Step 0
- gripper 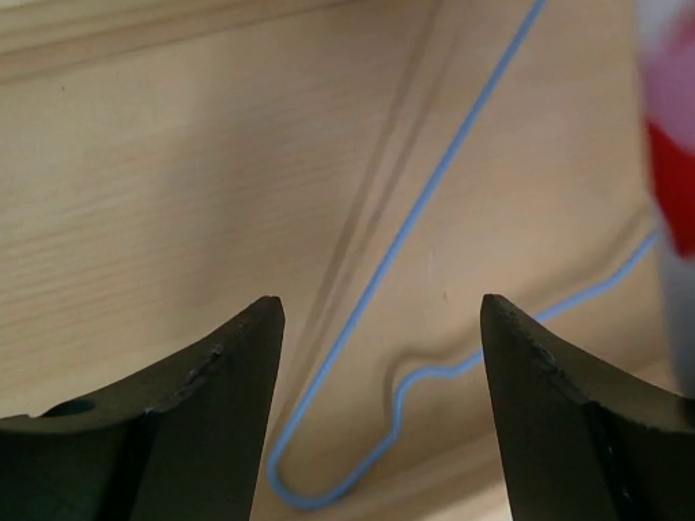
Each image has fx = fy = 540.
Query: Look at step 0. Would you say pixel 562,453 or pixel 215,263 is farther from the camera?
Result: Pixel 215,263
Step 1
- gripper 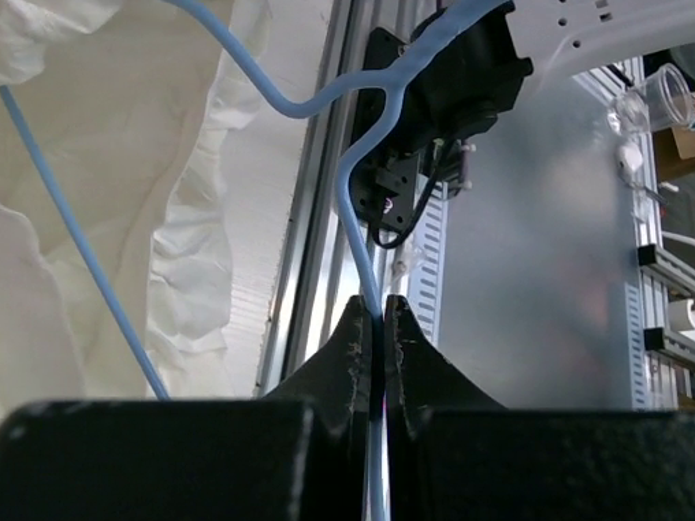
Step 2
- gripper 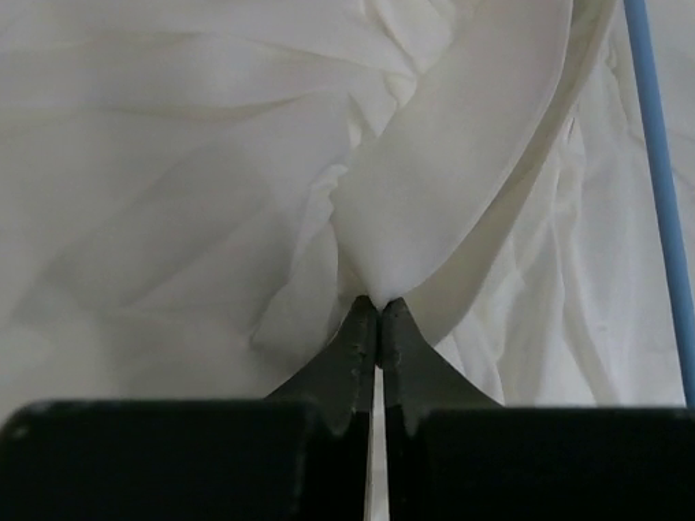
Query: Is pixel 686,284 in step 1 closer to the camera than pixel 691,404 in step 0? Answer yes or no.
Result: No
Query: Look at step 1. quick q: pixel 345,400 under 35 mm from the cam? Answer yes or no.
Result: No
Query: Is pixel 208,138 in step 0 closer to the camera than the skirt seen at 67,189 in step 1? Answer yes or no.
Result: Yes
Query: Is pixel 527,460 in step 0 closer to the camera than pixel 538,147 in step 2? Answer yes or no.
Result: Yes
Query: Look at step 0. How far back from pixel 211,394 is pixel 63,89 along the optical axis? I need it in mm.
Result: 128 mm
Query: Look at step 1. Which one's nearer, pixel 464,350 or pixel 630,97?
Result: Pixel 464,350
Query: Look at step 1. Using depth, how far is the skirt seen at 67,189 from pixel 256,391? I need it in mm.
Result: 173 mm
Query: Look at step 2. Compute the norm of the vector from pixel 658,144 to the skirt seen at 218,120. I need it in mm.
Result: 149 mm
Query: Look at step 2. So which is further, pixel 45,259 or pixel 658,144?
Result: Pixel 658,144
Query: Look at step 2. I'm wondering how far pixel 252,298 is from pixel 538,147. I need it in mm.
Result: 102 mm
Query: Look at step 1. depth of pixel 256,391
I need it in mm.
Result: 369 mm
